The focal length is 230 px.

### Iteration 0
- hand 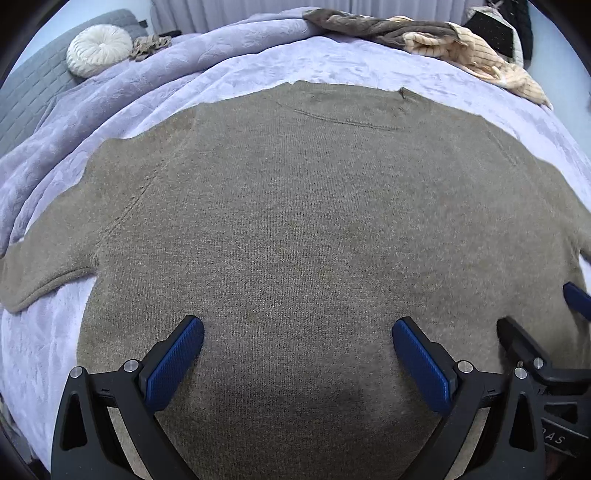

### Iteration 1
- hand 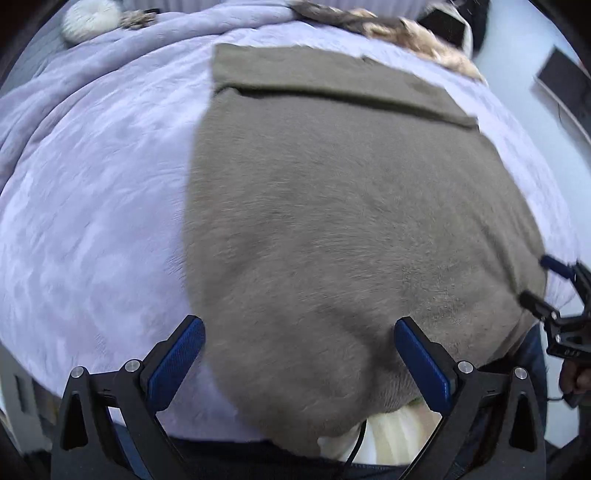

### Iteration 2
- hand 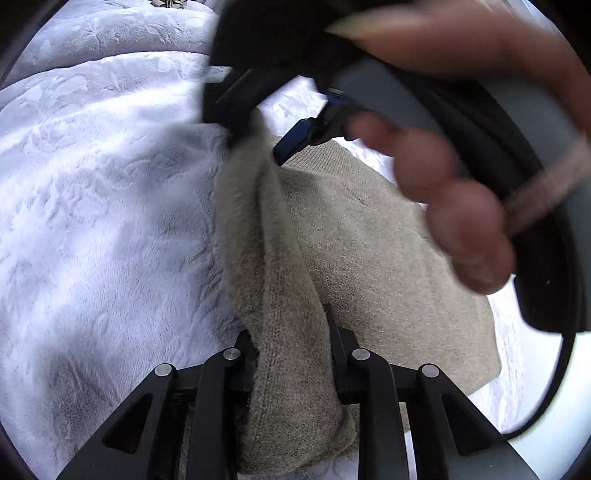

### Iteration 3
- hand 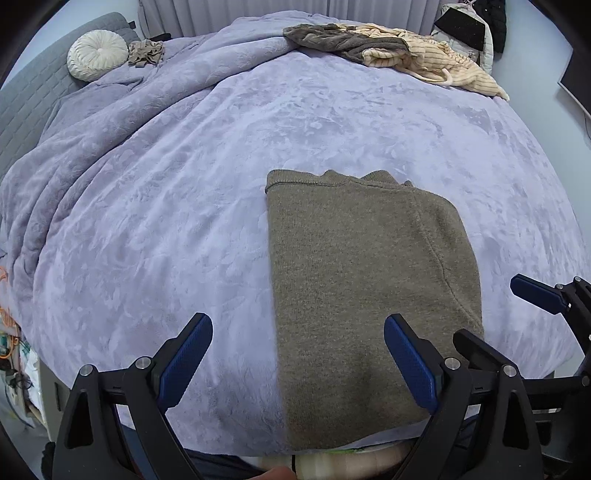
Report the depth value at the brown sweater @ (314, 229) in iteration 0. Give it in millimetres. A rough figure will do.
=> approximately 119 mm
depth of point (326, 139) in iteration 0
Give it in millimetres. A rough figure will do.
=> approximately 154 mm
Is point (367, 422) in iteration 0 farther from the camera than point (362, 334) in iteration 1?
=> no
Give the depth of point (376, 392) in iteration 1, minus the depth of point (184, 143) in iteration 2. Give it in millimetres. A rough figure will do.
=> -29 mm
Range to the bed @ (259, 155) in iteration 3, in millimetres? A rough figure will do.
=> approximately 312 mm
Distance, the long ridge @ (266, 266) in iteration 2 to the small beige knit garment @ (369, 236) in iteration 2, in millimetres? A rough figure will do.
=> approximately 114 mm
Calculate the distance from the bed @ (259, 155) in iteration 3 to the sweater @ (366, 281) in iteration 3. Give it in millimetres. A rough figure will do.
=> approximately 238 mm
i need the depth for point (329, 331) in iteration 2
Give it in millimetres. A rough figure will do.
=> approximately 91 mm
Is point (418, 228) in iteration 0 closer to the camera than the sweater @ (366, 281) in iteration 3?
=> yes
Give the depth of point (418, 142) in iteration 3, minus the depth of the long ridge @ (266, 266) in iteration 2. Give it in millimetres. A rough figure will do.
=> 228 mm
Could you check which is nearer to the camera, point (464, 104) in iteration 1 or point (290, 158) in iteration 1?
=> point (290, 158) in iteration 1
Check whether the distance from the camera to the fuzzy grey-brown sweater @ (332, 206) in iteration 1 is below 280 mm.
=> yes
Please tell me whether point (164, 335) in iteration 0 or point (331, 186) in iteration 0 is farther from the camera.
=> point (331, 186) in iteration 0
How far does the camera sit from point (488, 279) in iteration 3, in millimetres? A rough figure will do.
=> approximately 219 mm
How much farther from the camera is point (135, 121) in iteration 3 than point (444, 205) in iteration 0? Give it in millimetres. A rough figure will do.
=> 205 mm
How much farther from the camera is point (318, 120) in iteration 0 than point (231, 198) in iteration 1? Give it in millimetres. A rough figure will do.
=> 22 mm
